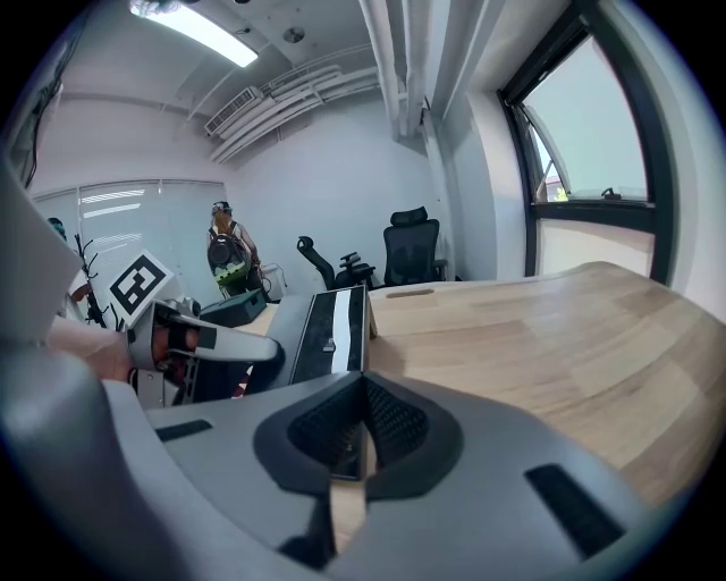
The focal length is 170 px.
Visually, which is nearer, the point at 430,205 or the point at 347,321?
the point at 347,321

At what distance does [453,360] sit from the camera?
184 millimetres

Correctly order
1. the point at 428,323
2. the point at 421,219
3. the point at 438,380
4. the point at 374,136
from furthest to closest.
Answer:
the point at 374,136 > the point at 421,219 > the point at 428,323 > the point at 438,380

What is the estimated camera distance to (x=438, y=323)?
0.860ft

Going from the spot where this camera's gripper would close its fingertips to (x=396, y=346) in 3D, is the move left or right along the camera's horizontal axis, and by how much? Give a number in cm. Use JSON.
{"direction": "right", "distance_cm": 5.5}

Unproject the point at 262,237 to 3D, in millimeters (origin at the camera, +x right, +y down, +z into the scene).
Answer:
(-1571, -792, 2413)

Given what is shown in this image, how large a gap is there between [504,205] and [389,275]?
100.4cm

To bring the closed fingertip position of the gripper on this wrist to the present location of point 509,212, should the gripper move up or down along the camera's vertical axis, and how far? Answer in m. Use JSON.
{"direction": "up", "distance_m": 0.541}

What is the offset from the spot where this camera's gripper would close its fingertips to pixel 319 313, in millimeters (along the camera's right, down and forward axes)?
(-43, -24, 86)

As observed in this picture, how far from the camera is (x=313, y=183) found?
2009 mm

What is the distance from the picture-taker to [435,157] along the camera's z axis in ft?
4.236

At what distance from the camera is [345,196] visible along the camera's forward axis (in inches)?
78.88

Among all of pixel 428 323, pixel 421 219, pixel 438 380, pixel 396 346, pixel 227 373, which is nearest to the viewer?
pixel 227 373

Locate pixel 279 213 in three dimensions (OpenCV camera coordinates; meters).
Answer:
(-1.207, -1.078, 2.235)

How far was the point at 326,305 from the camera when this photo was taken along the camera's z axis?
199mm

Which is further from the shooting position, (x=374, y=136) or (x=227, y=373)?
(x=374, y=136)

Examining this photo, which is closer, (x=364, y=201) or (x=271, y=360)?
(x=271, y=360)

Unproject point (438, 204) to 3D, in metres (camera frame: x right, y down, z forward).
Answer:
(0.745, -0.825, 1.521)

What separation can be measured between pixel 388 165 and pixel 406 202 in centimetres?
50.6

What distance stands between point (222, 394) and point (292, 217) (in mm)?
2523

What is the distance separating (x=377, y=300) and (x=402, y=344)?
0.594 ft

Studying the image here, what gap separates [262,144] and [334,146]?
47.90 inches

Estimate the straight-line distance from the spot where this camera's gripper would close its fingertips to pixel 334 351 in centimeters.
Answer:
5.4

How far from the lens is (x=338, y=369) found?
0.147m

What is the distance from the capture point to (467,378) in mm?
154

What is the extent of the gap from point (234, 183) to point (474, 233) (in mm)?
3465

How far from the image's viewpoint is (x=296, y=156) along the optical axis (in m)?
1.912
